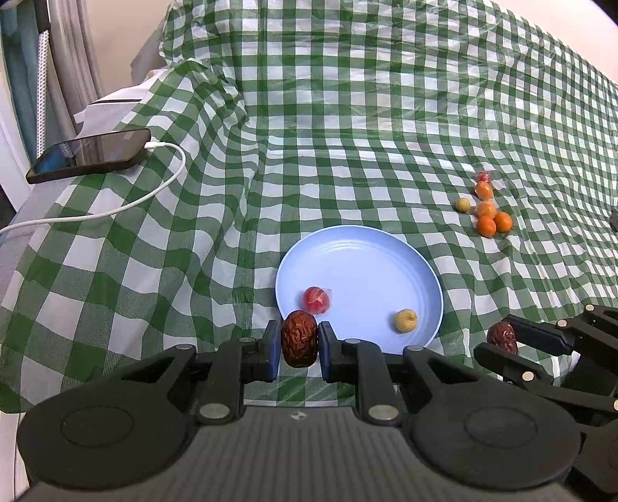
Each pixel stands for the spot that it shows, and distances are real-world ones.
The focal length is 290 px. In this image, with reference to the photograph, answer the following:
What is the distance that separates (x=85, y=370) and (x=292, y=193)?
0.390 m

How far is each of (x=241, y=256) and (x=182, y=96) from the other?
0.279 meters

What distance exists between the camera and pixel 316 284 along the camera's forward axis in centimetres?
34.5

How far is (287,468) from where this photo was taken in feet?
0.139

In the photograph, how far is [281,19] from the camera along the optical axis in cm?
45.6

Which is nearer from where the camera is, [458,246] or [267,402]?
[267,402]

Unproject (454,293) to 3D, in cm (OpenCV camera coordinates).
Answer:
(19.5, 4.5, 32.2)

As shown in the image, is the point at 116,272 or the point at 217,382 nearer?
the point at 217,382

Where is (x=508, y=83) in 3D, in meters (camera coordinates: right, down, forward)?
(0.564, -0.471, 0.514)

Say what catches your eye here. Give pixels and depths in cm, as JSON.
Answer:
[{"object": "blue plate", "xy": [386, 247], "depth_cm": 37.7}, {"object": "small yellow fruit", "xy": [406, 319], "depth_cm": 29.7}, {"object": "checked cloth", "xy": [348, 116], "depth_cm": 58.4}, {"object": "wrinkled red date", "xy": [298, 343], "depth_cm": 13.1}, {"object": "wrapped red fruit", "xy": [317, 299], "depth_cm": 30.8}]

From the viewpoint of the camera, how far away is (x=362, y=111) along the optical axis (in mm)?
580

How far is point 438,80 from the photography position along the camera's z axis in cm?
53.6

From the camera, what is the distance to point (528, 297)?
332mm

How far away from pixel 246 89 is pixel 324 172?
268mm

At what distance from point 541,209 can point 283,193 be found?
57.5cm

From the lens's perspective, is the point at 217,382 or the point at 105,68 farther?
the point at 105,68

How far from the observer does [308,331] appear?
0.134m

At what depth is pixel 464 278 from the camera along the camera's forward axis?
1.123ft
